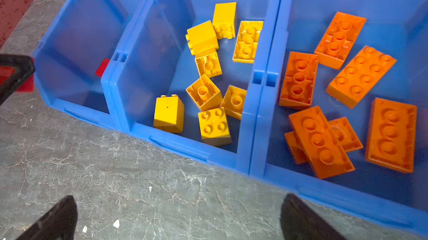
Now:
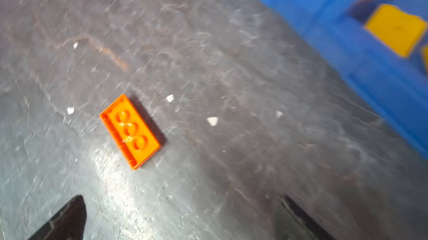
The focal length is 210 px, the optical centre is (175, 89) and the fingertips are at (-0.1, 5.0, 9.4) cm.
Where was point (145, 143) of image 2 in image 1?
out of view
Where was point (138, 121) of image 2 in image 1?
out of view
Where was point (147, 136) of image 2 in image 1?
out of view
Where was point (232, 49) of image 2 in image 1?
[109, 165]
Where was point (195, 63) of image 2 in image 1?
[91, 191]
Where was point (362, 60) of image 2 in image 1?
[153, 140]
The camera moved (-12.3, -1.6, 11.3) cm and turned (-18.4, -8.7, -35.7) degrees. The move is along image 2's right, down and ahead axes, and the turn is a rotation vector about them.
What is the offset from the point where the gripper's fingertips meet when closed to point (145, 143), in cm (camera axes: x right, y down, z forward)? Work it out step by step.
Match in image 1: out of view, so can't triangulate
Depth by eye: about 19.7 cm
Right of the camera: about -2.8 cm
Down from the camera: about 4.7 cm
Offset = (right, down, depth) - fingertips = (-2.8, 4.7, 19.7) - (-0.1, 5.0, 9.4) = (-2.7, -0.3, 10.3) cm
If I closed now, would that point be between the fingertips? no
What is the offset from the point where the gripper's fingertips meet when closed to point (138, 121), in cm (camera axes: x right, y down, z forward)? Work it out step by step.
Match in image 1: out of view, so can't triangulate
Depth by eye: about 20.7 cm
Right of the camera: about -3.7 cm
Down from the camera: about 3.0 cm
Offset = (right, down, depth) - fingertips = (-3.7, 3.0, 20.7) - (-0.1, 5.0, 9.4) = (-3.6, -2.0, 11.3) cm
If I closed now, would that point be between the fingertips? no
